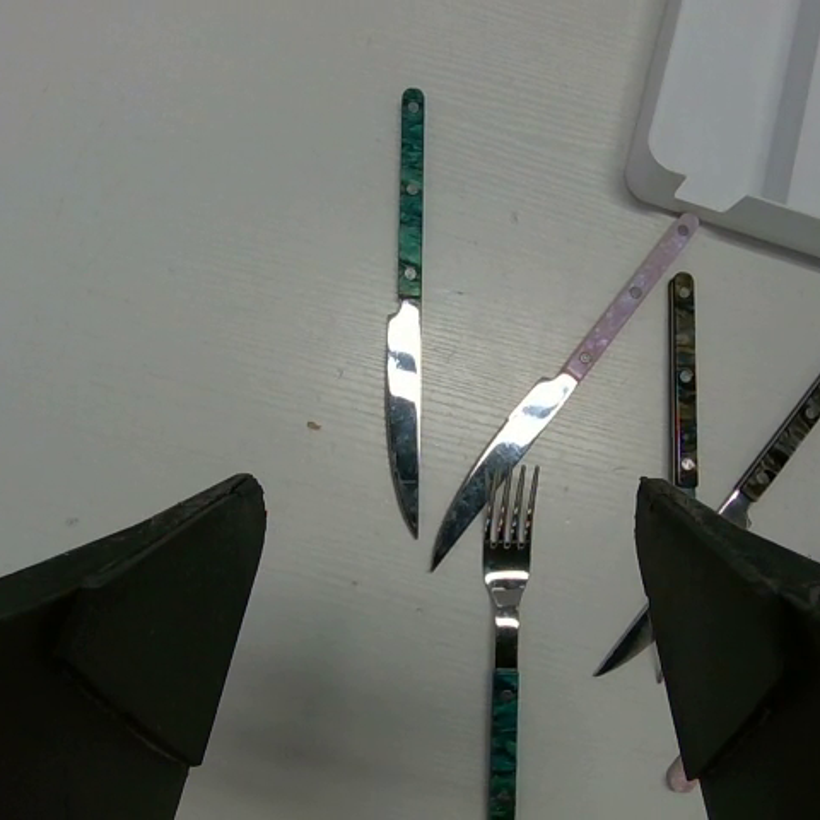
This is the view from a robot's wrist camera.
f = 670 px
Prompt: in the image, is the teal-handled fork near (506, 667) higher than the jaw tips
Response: No.

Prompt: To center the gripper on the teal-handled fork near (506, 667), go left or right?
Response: Relative to my fingers, the teal-handled fork near (506, 667) is on my right.

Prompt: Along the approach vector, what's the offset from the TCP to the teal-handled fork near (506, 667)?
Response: Ignoring sideways offset, the teal-handled fork near (506, 667) is ahead of the fingertips along the gripper's axis by 0.029 metres.

